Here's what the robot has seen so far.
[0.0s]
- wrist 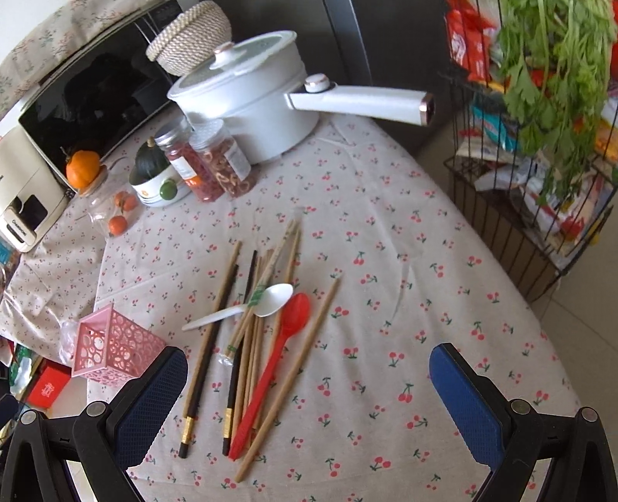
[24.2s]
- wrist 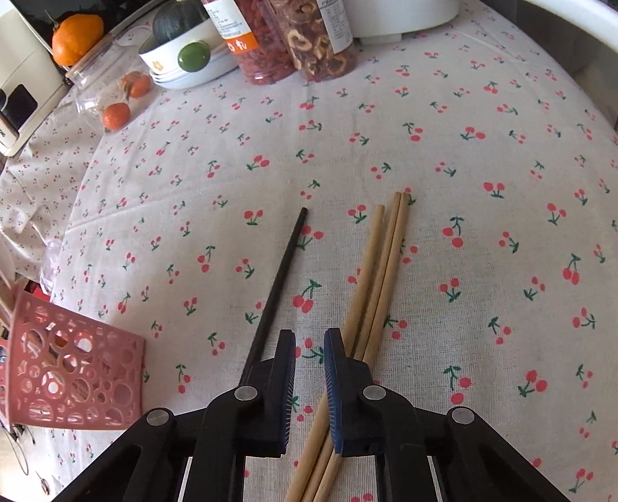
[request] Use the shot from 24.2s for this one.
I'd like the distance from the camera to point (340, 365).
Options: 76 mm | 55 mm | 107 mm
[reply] 76 mm
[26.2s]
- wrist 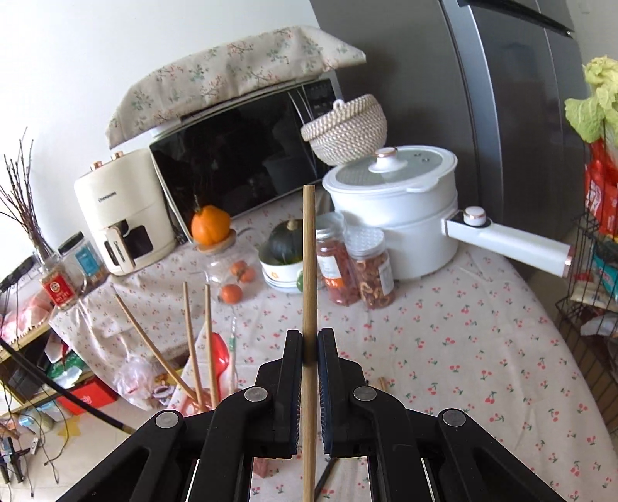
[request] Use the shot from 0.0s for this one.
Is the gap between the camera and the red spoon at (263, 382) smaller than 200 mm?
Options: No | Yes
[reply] No
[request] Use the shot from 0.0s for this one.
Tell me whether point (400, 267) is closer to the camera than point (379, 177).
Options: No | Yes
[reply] Yes
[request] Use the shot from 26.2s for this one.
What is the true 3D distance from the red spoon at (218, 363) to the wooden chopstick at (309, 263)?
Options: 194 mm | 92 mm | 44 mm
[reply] 194 mm
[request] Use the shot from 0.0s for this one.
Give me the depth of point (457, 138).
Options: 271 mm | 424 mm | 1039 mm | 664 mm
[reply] 424 mm
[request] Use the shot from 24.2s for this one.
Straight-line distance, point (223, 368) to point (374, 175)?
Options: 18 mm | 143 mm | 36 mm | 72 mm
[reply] 143 mm
